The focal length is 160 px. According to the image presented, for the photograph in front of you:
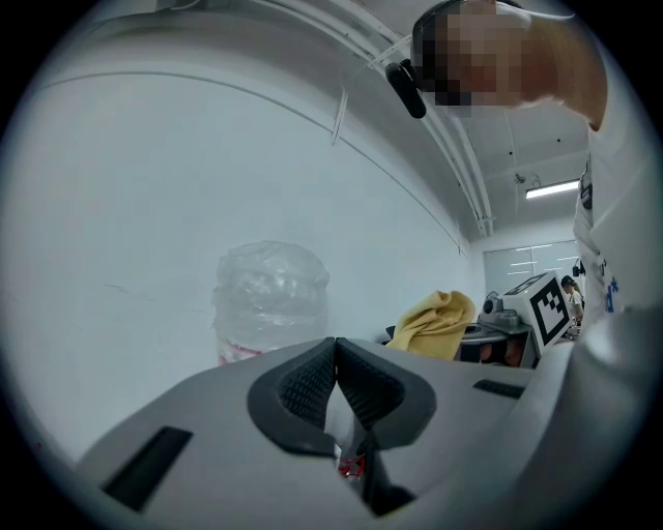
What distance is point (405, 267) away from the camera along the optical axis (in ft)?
3.307

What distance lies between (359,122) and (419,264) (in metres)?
1.183

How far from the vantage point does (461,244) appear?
7.720 ft

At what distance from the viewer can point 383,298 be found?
832 millimetres

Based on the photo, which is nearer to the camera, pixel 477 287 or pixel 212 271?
pixel 212 271

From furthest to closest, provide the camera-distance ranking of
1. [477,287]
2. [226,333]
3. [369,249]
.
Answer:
[477,287]
[369,249]
[226,333]

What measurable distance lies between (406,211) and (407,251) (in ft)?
1.059

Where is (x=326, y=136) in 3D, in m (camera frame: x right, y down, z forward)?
(-0.037, -0.691, 0.714)

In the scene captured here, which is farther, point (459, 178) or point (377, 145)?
point (459, 178)

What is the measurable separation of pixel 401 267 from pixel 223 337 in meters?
0.982

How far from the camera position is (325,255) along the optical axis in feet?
2.093

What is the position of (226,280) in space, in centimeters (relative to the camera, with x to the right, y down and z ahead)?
(-19.8, 3.2, 25.5)

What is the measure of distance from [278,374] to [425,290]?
4.516ft

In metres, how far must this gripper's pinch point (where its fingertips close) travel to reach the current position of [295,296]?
0.187

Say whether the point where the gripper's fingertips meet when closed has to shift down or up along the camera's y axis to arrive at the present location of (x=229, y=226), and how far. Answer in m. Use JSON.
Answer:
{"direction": "up", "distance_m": 0.170}

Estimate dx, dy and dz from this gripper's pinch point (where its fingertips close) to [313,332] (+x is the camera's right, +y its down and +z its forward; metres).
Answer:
(-0.048, 0.085, 0.181)

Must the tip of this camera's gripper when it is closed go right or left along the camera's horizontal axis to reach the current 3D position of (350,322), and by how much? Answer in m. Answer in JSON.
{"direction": "right", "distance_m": 0.069}

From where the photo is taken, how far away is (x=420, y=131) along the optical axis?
1.276m

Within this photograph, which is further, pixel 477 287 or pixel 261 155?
pixel 477 287

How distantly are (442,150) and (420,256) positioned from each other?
3.762ft

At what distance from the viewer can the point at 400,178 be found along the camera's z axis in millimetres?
1132

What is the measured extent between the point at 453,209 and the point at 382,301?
2.563 metres

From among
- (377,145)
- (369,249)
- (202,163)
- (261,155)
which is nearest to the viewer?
(202,163)

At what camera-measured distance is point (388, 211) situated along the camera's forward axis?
95.7 cm

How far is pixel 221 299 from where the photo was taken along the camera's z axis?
0.255 meters

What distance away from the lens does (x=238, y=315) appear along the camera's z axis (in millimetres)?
245

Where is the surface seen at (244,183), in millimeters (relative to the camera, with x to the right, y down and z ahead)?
(-310, -277, 471)
